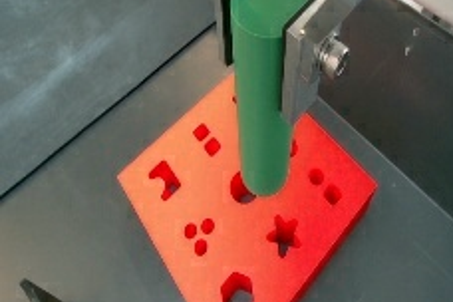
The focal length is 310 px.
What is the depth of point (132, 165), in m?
0.399
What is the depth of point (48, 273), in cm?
39.5
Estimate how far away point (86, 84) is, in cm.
49.1
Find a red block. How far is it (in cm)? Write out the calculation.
Pixel: (227, 249)
Endpoints: (161, 138), (307, 284)
Span in the image = √((307 - 161)² + (284 - 138)²) = 206 px
Actual span ≈ 23.0 cm
Depth = focal length × actual span / span in the image = 310 × 23.0 / 206 = 34.6 cm
